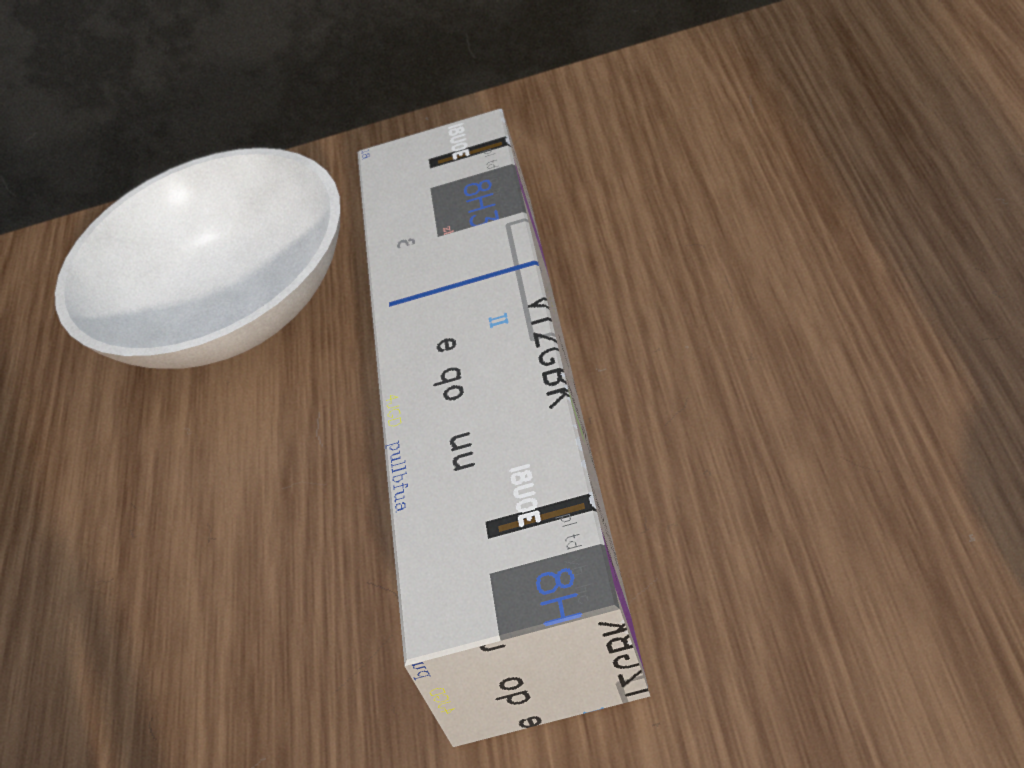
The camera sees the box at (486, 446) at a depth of 0.297 meters.
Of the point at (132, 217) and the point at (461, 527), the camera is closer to the point at (461, 527).
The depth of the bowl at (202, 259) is 0.428 meters.
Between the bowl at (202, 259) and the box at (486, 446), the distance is 0.171 meters.
